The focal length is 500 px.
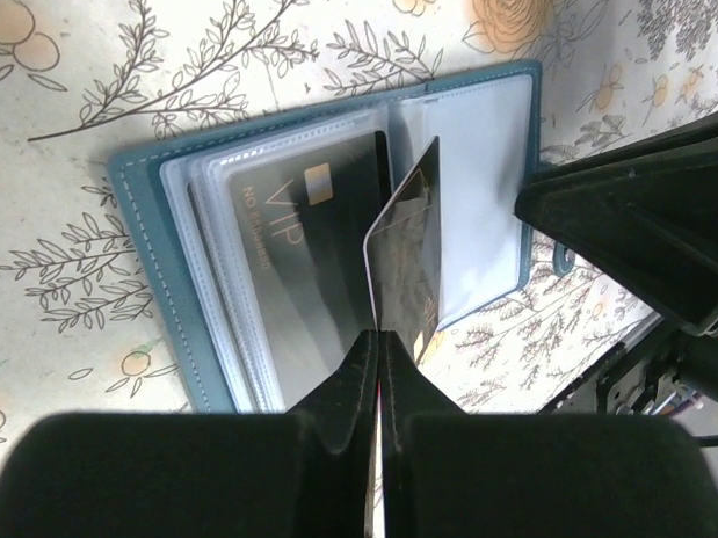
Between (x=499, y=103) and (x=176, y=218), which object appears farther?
(x=499, y=103)

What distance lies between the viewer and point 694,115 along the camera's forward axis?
0.270m

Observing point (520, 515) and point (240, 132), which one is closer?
point (520, 515)

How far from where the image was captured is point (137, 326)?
0.151 m

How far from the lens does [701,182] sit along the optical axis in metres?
0.153

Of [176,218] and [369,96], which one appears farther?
[369,96]

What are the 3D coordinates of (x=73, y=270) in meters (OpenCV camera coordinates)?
(-0.076, 0.000, 0.137)

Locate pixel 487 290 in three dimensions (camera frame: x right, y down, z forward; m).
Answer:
(0.059, 0.010, 0.224)

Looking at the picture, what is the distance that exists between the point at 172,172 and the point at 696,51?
26.6 cm

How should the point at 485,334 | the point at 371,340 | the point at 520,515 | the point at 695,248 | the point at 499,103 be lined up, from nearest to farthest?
the point at 520,515
the point at 371,340
the point at 695,248
the point at 499,103
the point at 485,334

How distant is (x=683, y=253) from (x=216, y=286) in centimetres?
15.4

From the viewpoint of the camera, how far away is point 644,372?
0.342m

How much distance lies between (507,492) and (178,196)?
125 mm

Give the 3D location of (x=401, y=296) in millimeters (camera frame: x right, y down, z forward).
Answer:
(13, 8, 154)

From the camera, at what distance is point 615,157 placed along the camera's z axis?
0.179 m

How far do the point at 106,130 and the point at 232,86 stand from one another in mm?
34

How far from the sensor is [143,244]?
5.53 inches

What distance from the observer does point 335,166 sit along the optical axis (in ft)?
0.495

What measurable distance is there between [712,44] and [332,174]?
23.9cm

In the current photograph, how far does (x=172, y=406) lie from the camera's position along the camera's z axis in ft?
0.549

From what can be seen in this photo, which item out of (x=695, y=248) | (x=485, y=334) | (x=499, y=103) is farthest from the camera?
(x=485, y=334)

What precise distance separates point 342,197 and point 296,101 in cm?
3.2

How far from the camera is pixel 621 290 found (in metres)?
0.299
